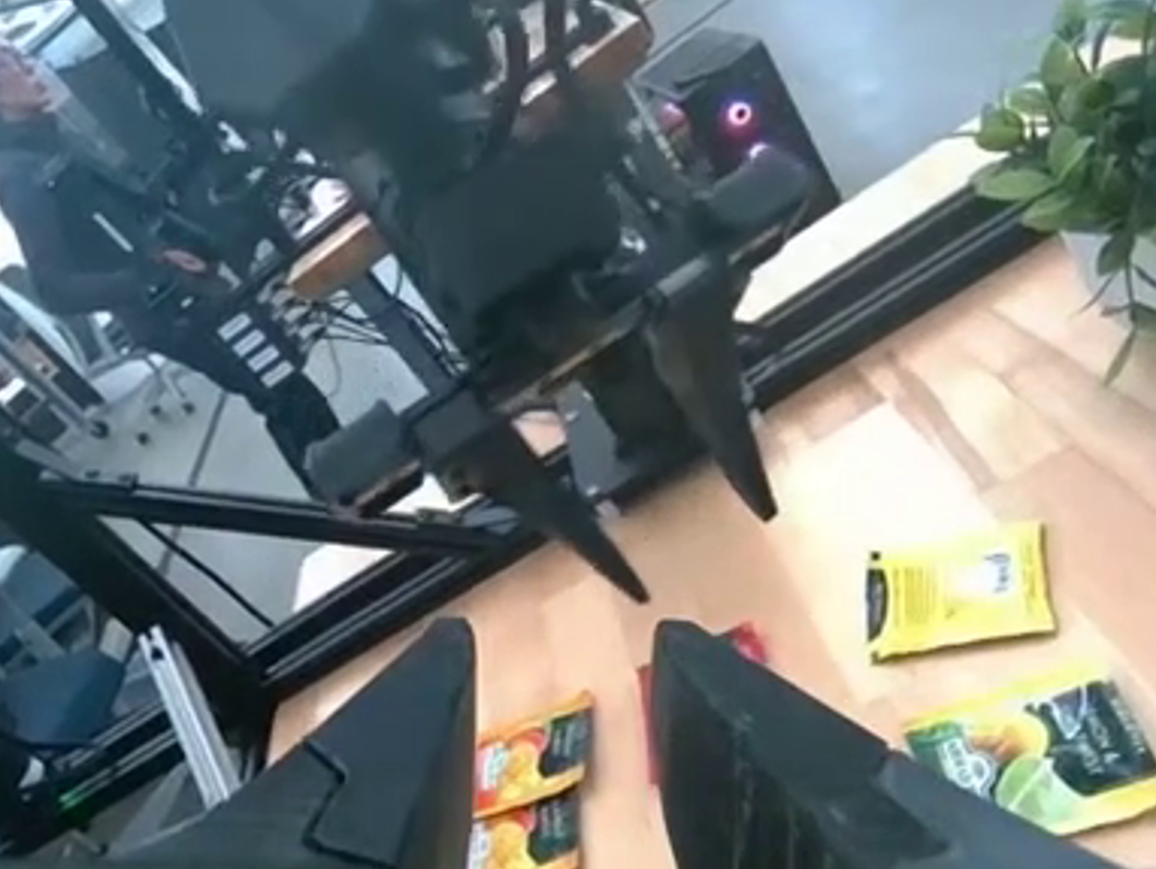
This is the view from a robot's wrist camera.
Query: The yellow sachet at pixel (x=960, y=591) — how long is it? Use a full sentence.
Result: The true length of the yellow sachet at pixel (x=960, y=591), not its pixel size, is 75 mm.
